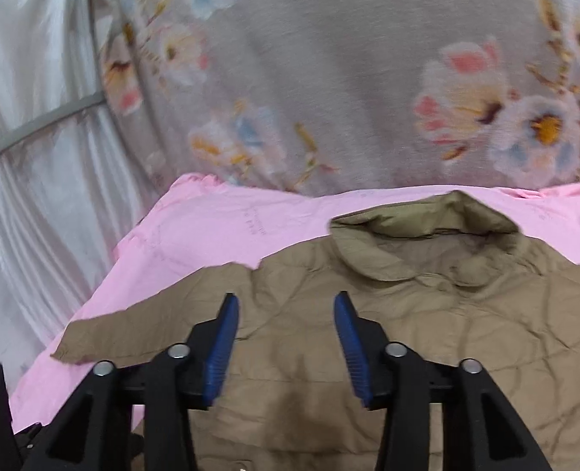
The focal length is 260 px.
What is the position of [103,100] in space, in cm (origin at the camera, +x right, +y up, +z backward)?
(-45.7, 33.2, -46.2)

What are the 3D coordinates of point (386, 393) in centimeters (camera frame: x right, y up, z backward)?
(2.8, -4.6, -6.3)

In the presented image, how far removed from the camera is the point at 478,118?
0.321 meters

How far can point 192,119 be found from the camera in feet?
1.836

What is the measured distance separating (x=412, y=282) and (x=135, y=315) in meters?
0.443

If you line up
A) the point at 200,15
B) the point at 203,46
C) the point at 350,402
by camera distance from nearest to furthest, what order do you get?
the point at 350,402
the point at 200,15
the point at 203,46

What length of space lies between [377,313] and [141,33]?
0.734m

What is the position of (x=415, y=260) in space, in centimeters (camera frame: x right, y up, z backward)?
(16.7, -3.3, -32.2)

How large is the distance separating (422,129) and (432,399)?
1.428 ft

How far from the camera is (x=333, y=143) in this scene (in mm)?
477

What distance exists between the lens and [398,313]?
0.268m

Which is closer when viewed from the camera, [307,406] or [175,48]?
[307,406]

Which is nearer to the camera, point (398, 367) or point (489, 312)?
point (398, 367)

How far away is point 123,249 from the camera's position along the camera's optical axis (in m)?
0.556

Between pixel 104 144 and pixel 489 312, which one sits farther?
pixel 104 144

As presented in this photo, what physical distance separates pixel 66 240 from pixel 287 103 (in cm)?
57.1

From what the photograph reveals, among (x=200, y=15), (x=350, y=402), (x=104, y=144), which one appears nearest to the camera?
(x=350, y=402)

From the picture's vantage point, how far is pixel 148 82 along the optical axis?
512 mm

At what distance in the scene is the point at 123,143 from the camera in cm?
54.0

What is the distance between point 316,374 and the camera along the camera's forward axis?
231 mm

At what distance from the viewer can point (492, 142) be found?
33.8cm

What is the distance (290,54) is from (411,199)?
32.7cm

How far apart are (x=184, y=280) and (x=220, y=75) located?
39.7 centimetres
